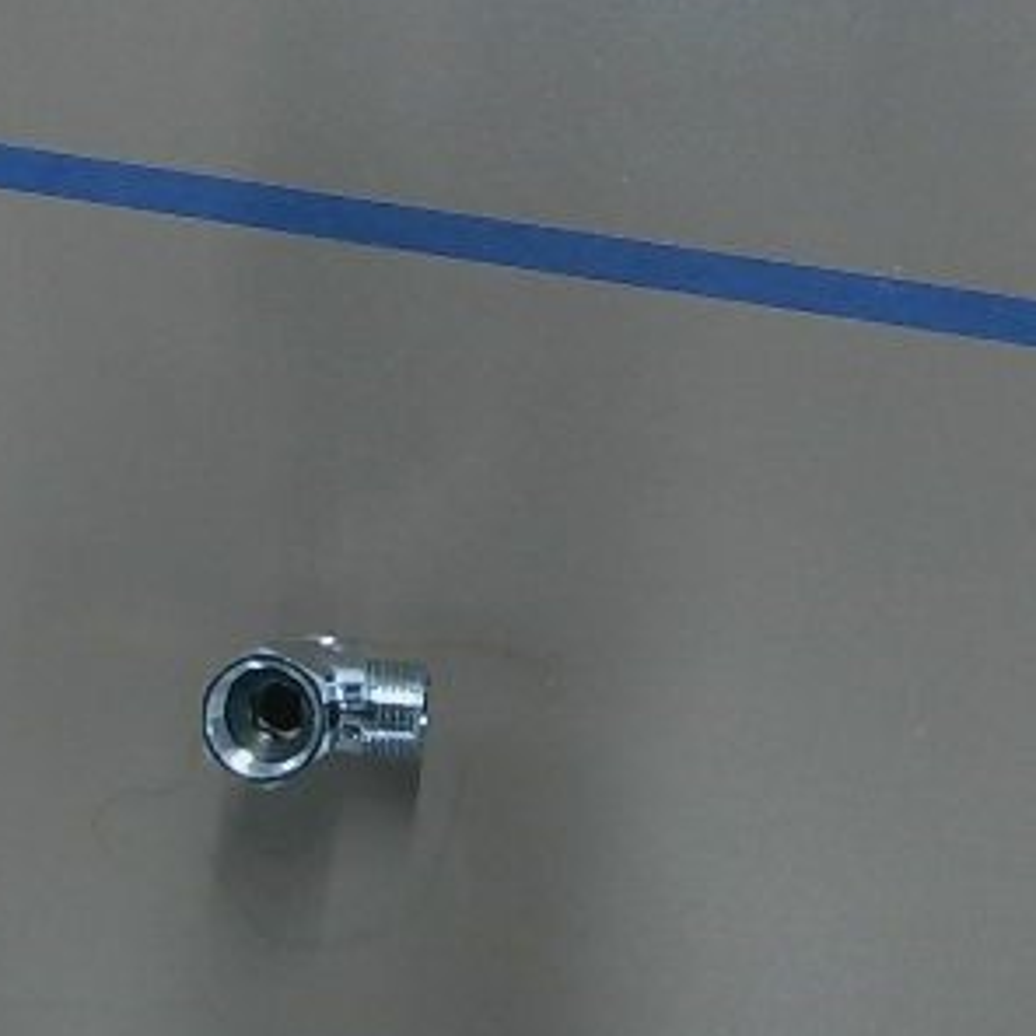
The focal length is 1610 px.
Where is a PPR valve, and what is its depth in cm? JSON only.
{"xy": [295, 698], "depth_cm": 32.5}
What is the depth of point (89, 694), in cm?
36.9
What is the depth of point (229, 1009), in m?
0.36
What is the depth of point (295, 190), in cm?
36.8
